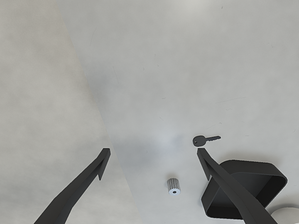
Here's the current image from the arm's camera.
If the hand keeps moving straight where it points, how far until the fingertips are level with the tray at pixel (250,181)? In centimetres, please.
5.3 centimetres
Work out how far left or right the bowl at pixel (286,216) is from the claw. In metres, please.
0.267 metres to the right
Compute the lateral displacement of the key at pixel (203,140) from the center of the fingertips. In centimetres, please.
7.7 centimetres to the right
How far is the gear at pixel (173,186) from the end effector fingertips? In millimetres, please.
119 millimetres
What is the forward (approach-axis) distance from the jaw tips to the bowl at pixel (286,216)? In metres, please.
0.038 metres
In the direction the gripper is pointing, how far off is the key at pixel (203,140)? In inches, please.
1.8 inches
